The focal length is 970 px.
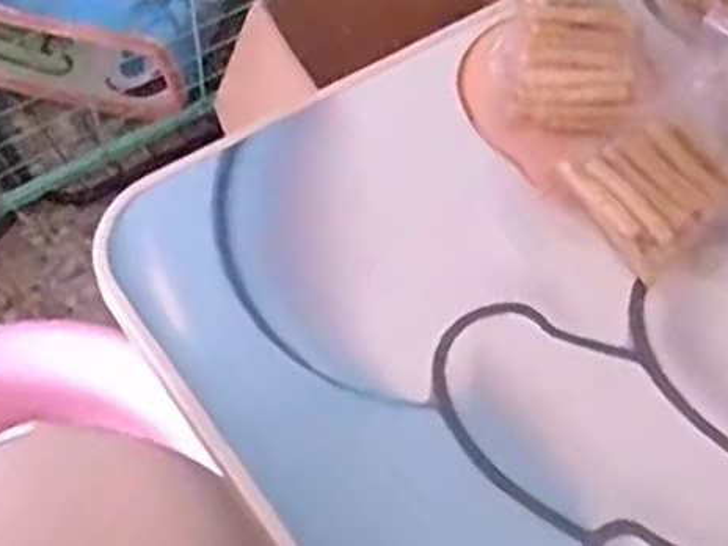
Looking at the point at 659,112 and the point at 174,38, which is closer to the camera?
the point at 659,112

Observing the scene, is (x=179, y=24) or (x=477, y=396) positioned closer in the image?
(x=477, y=396)

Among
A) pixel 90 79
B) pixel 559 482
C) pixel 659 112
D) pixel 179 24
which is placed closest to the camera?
pixel 559 482

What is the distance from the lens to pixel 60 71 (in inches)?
43.83

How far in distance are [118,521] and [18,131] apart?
0.702 metres

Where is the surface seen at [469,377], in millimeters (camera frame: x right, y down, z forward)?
(39, 38, 356)

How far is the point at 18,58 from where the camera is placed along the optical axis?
1.143 metres

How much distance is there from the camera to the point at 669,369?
35.7 cm

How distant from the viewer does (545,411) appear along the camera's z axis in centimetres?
35.0

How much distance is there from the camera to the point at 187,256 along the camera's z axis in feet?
1.209

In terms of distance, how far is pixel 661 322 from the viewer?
14.45 inches

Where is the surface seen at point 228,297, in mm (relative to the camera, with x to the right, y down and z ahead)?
(-51, 9, 363)

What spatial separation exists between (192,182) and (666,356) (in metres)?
0.196

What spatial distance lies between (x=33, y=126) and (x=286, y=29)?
0.900 ft

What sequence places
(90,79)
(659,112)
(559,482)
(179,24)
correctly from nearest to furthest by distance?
(559,482) < (659,112) < (179,24) < (90,79)

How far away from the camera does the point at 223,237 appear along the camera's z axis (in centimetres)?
37.7

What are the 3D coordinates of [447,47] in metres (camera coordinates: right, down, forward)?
(0.039, -0.104, 0.448)

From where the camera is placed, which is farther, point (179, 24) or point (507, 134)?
point (179, 24)

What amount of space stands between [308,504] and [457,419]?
0.061m

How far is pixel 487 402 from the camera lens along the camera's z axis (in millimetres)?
351

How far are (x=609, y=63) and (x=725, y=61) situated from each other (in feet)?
0.163

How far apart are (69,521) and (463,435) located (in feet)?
0.481

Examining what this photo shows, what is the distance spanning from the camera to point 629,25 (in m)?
0.416
